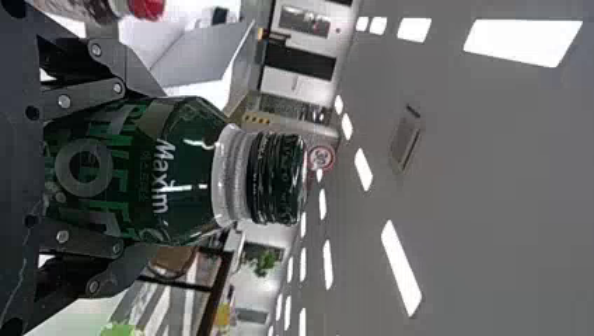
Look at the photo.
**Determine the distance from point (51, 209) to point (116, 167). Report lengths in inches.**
1.3 inches

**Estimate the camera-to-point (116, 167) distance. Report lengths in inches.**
4.4 inches

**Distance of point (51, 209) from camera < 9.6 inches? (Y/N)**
Y

